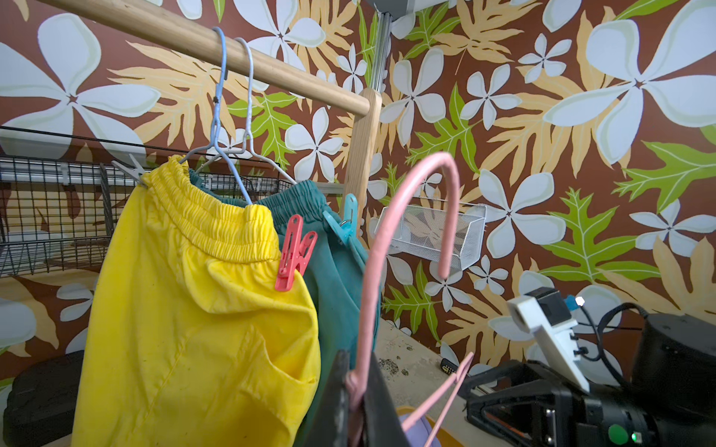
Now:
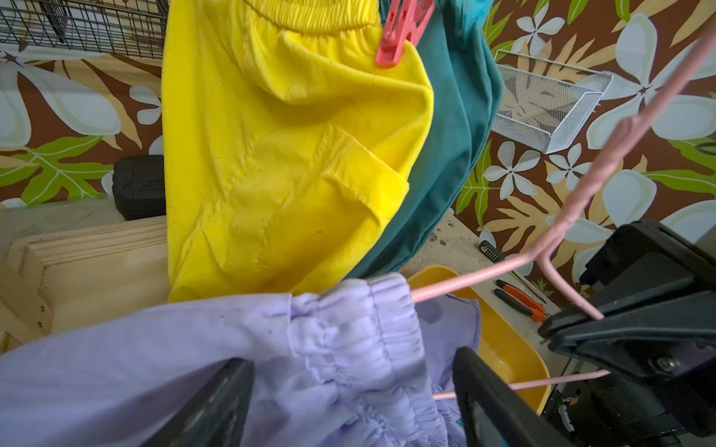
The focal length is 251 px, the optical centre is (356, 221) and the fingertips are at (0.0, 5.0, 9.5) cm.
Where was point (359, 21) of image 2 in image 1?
[262, 258]
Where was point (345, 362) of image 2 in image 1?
out of view
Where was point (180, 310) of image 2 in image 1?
out of view
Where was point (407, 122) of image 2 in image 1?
[301, 334]
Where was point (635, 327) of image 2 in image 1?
out of view
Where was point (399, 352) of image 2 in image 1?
out of view
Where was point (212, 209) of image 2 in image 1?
[132, 423]
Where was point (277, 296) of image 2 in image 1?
out of view
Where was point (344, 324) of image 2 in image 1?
out of view
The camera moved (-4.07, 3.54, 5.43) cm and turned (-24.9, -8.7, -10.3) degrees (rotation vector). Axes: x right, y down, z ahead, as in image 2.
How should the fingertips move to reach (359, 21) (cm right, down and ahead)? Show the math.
In image 1: (262, 258)
Lens distortion: small, but non-square pixels can throw off triangulation
Depth by eye: about 14.2 cm
Right of the camera: about 0.2 cm
Down from the camera: about -10.6 cm
From the fingertips = (right, down, depth) - fingertips = (0.2, -10.6, 14.2) - (0.0, 5.0, 9.5) = (0.2, -15.6, 4.7) cm
Would closing now pinch that exact spot? no
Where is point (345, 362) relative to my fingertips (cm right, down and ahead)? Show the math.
In image 1: out of view, so can't triangulate
Depth by eye: about 8.5 cm
Right of the camera: about -0.4 cm
Down from the camera: about 4.5 cm
From the fingertips = (right, down, depth) - fingertips = (-0.4, 4.5, 8.5) - (0.0, 5.0, 9.5) = (-0.4, -0.5, -1.0) cm
Would closing now pinch that exact spot? yes
